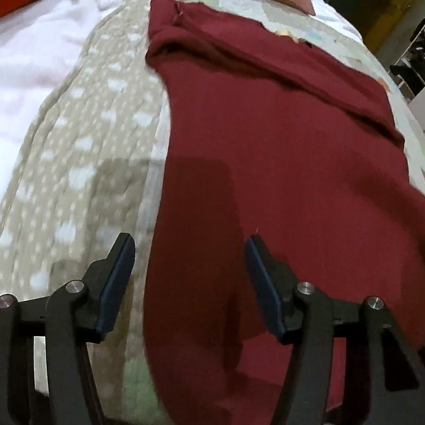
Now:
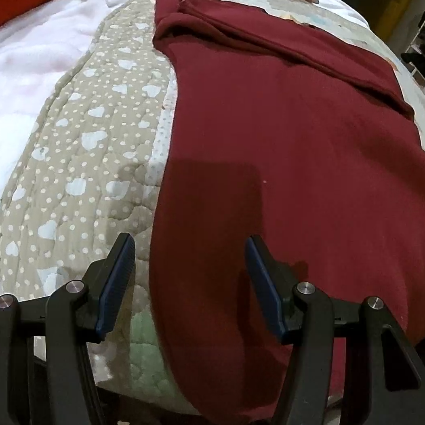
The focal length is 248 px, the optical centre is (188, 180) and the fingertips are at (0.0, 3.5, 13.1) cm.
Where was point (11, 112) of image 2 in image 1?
out of view
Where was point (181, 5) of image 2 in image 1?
[178, 19]
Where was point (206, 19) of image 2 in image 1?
[202, 36]
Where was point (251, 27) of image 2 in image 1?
[247, 45]
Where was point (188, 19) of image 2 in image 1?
[184, 35]
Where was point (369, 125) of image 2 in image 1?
[360, 159]
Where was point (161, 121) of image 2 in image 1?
[153, 157]
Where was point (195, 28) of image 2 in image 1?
[190, 45]
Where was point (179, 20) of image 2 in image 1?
[175, 37]
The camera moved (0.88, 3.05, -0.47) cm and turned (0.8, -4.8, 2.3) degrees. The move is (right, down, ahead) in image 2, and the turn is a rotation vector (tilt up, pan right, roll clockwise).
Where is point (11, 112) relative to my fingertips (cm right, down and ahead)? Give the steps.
Same point in image 1: out of view, so can't triangulate
Depth by eye ~ 16.3 cm
Right of the camera ~ -14.8 cm
Down from the camera ~ -5.6 cm
From the fingertips = (right, down, depth) - fingertips = (-14.8, -5.6, 16.3) - (0.0, 3.5, 13.1) = (-14.8, -9.1, 3.2) cm
Is that point where the fingertips would close? no
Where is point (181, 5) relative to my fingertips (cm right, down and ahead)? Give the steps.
Same point in image 1: (178, 19)
Lens distortion: too large to triangulate
Depth by eye ~ 23.3 cm
Right of the camera ~ -0.8 cm
Down from the camera ~ -20.1 cm
From the fingertips = (right, down, depth) - fingertips = (-0.8, -20.1, 23.3) - (0.0, 3.5, 13.1) = (-0.8, -23.6, 10.2) cm
Is that point where the fingertips would close? no
